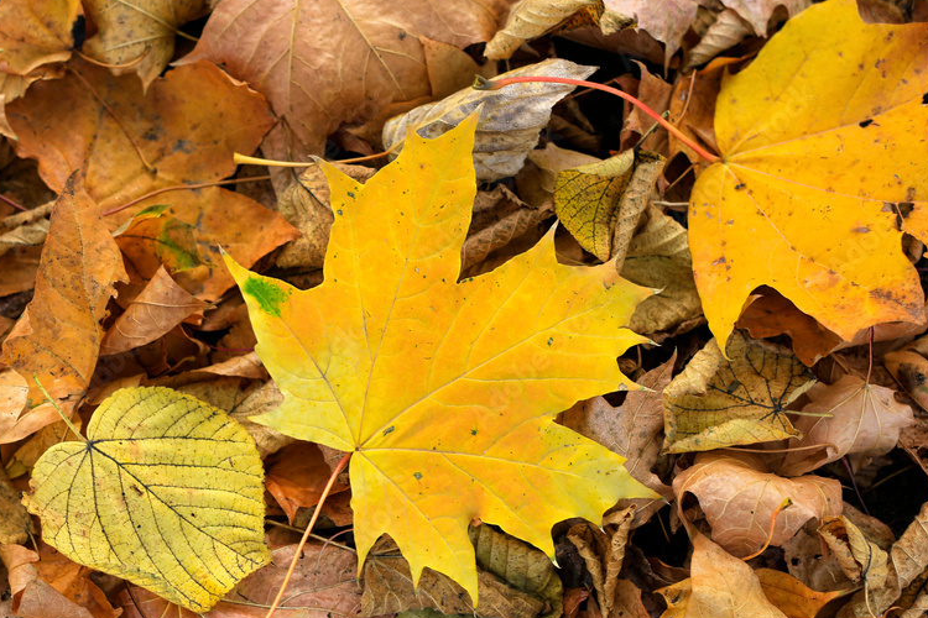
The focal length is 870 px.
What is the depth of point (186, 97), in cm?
28.4
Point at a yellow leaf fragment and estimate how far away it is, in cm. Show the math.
Position in the image: (444, 365)
Endpoints: (329, 168), (552, 550)
Apparent size = sqrt((552 - 329)^2 + (550 - 168)^2) = 442 px
Actual size: about 11.8 cm
Depth = focal length * actual size / apparent size = 870 * 11.8 / 442 = 23.2 cm
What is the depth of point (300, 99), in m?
0.28
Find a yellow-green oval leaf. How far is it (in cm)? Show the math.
Position in the image: (157, 497)
Endpoints: (43, 455), (266, 546)
Apparent size = sqrt((266 - 43)^2 + (546 - 455)^2) = 241 px
Actual size: about 6.7 cm
Depth = focal length * actual size / apparent size = 870 * 6.7 / 241 = 24.2 cm
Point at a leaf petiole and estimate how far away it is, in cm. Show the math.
Position in the image: (603, 88)
Endpoints: (476, 78), (719, 160)
Apparent size = sqrt((719 - 476)^2 + (160 - 78)^2) = 256 px
Actual size: about 7.3 cm
Depth = focal length * actual size / apparent size = 870 * 7.3 / 256 = 24.8 cm
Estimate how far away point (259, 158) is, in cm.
28.3
